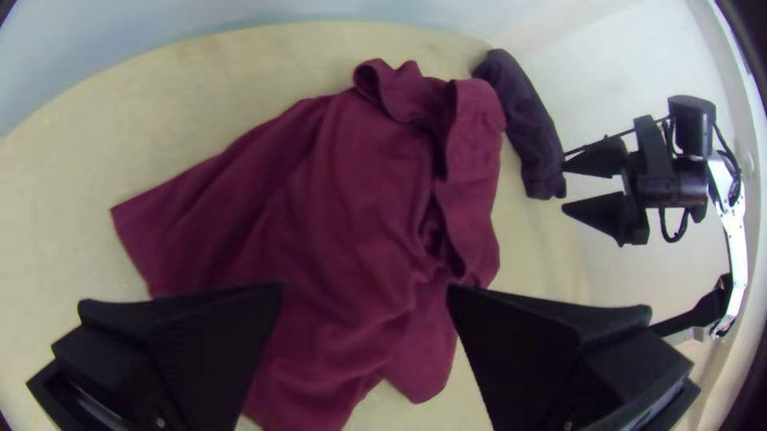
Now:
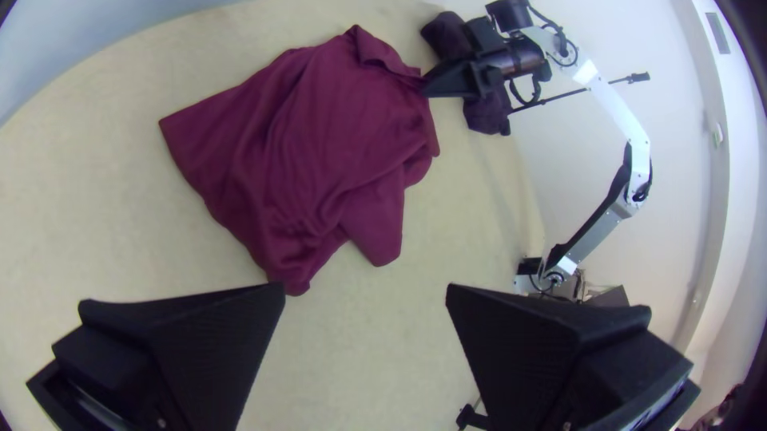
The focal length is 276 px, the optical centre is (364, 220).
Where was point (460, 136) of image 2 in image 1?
[517, 203]
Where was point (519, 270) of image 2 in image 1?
hidden
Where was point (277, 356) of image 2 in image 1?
out of view
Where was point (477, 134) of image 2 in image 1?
[535, 202]
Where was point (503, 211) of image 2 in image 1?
[557, 291]
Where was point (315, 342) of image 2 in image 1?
out of view
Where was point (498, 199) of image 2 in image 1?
[553, 278]
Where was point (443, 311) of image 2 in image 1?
[484, 425]
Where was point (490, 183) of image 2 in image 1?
[546, 262]
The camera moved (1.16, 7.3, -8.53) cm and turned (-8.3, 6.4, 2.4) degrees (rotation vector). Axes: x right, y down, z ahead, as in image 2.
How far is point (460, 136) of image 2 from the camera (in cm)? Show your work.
Same point in image 1: (517, 203)
Lens distortion: too large to triangulate
Depth ≈ 46.5 cm
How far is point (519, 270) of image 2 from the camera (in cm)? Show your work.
Same point in image 1: hidden, so can't triangulate
Depth ≈ 55.7 cm
